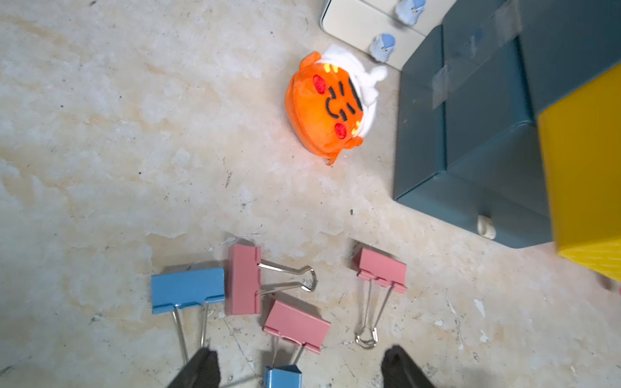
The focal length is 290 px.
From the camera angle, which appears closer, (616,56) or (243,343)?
(616,56)

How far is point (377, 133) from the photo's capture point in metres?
0.36

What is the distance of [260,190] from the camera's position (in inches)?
10.80

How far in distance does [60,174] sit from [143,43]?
0.15 meters

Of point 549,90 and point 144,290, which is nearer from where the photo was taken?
point 549,90

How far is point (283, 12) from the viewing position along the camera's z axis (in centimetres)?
37.8

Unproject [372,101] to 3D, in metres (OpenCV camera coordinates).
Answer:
(0.060, -0.086, 0.285)

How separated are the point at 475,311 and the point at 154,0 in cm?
47.6

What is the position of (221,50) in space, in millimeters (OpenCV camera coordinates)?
(-99, -149, 319)

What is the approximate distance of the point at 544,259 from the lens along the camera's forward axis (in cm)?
38.8

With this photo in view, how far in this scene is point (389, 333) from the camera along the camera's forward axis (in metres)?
0.27

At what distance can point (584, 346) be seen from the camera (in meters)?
0.36

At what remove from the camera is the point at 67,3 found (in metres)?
0.27

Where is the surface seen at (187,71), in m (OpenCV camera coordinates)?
(-0.127, -0.117, 0.293)

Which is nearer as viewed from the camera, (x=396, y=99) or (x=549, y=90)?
(x=549, y=90)

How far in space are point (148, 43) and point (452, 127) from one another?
0.31 m

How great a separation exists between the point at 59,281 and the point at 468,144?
32.4 cm

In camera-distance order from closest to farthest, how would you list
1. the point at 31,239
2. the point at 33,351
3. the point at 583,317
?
the point at 33,351 < the point at 31,239 < the point at 583,317

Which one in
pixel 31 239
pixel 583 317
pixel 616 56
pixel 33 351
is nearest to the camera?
pixel 616 56

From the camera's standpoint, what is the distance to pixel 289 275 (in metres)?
0.26

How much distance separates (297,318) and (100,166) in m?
0.20

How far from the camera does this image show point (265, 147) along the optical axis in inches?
11.54

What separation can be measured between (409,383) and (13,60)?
0.35 metres
